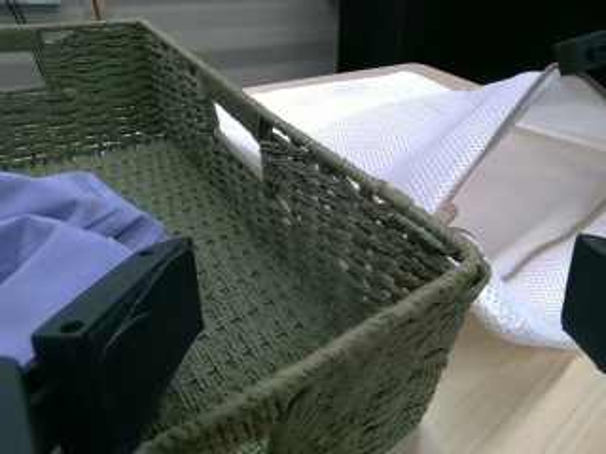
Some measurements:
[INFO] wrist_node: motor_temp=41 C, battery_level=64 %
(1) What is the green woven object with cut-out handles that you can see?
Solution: A basket
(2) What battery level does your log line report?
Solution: The log reports a battery level of 64 %.
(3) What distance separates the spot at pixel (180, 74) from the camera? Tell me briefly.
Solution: That's 33.2 cm.
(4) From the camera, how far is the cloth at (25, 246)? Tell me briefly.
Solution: About 16.9 cm from the camera.
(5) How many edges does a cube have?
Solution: Twelve
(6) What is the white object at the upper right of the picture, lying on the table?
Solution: A mesh bag
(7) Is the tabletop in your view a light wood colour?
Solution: Yes, it is.
